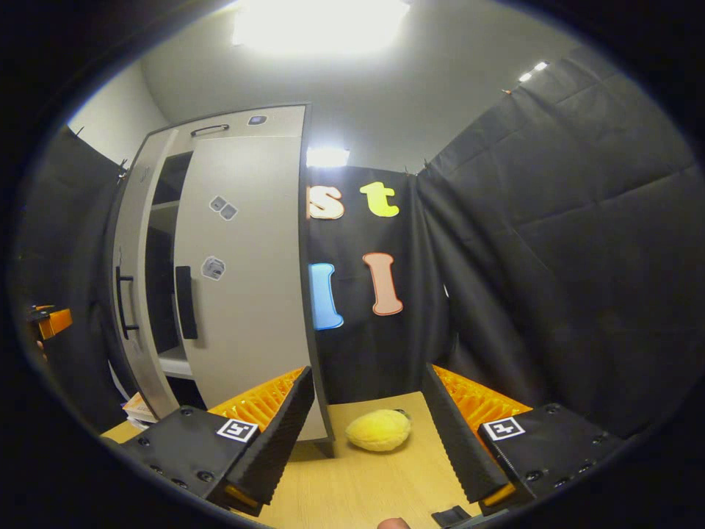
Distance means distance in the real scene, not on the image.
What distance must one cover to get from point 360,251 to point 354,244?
4.8cm

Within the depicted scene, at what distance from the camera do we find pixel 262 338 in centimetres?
37.7

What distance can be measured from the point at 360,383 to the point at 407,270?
24.50 inches

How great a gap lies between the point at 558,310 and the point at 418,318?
0.63 meters

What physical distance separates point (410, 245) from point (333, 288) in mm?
488

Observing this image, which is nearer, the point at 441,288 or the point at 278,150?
the point at 278,150

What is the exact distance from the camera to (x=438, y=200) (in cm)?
111.3

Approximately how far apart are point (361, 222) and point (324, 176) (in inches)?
14.80

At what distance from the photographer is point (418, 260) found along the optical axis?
1.12 meters

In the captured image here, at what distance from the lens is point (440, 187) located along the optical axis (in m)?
1.07

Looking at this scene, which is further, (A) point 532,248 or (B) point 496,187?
(B) point 496,187

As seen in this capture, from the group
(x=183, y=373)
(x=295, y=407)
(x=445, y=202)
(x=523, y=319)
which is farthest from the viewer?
(x=445, y=202)

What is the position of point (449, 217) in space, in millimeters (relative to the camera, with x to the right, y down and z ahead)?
(455, -256, 1014)

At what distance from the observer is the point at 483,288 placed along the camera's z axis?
84.6cm

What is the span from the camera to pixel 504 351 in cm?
68.3

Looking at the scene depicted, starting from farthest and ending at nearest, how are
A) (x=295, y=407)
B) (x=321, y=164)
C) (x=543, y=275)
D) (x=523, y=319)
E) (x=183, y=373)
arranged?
(x=321, y=164) > (x=523, y=319) > (x=543, y=275) > (x=183, y=373) > (x=295, y=407)

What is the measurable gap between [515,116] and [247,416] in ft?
3.30

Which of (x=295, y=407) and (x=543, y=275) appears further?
(x=543, y=275)

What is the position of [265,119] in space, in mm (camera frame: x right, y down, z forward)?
(-240, -440, 485)

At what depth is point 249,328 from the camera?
369 millimetres

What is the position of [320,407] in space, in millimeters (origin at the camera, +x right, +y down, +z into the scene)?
(-73, 338, 405)

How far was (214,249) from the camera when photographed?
1.147 feet

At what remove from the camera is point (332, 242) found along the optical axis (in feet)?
3.33
